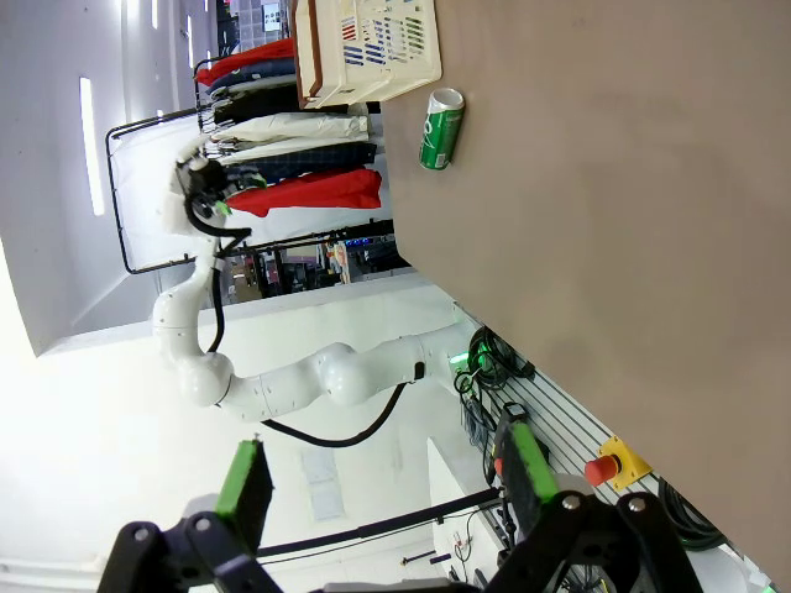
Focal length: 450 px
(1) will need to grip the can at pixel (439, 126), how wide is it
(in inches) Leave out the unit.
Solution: 2.2
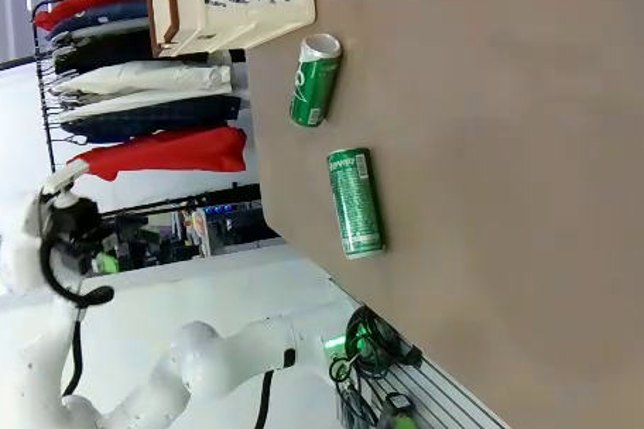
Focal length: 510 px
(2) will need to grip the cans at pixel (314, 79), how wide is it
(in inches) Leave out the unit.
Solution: 2.1
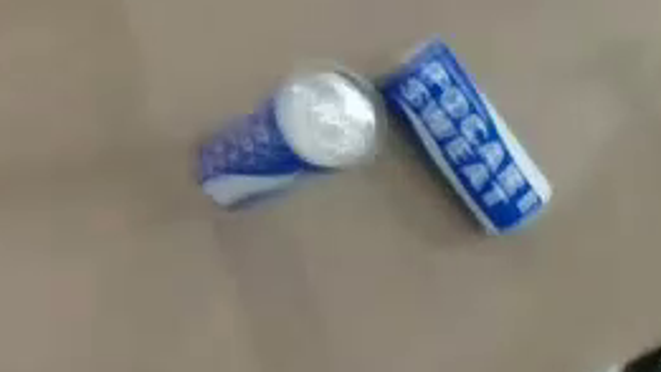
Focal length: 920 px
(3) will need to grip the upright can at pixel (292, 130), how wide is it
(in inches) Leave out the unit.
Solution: 1.6
